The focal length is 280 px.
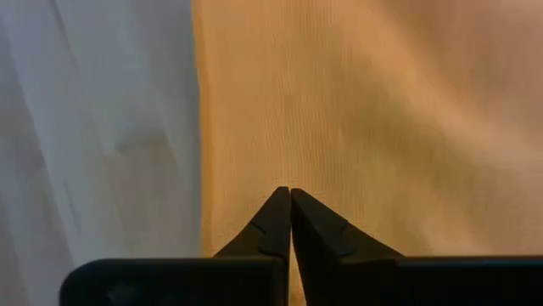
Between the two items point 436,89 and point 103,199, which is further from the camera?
point 103,199

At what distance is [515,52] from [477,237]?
7.1 cm

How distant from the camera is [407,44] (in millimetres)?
112

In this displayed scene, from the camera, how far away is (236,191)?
5.25 inches

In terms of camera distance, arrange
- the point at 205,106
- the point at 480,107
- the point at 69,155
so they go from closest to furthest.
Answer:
the point at 480,107, the point at 205,106, the point at 69,155

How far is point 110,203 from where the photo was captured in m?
0.16

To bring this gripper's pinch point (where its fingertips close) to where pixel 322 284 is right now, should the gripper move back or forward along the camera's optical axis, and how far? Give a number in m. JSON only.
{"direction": "back", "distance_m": 0.040}

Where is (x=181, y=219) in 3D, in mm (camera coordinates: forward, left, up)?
(142, 46, -35)

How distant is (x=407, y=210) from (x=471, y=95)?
0.167 feet

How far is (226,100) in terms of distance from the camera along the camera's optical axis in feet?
0.44

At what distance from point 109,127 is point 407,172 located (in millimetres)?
156

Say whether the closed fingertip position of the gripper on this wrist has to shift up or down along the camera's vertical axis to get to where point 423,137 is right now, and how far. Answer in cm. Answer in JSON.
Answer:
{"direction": "up", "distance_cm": 2.4}

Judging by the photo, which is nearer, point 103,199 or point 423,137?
point 423,137

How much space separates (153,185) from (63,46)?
10.7 cm

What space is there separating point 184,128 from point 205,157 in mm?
19

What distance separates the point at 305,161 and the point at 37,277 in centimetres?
18.5

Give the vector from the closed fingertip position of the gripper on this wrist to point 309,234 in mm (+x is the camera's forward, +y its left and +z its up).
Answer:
(-30, -1, -5)

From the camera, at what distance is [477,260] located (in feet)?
0.12

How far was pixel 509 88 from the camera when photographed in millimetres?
102

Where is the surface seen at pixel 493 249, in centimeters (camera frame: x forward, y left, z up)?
(10.3, -8.5, -3.7)

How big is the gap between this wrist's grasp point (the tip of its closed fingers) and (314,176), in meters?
0.02

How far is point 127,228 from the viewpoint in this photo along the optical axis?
0.15 meters

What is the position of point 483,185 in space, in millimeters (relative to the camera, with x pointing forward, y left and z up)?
(104, -82, -13)

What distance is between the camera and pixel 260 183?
13.0 centimetres

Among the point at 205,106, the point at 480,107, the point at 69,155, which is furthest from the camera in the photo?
the point at 69,155

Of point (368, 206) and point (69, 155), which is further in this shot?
point (69, 155)

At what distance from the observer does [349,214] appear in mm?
118
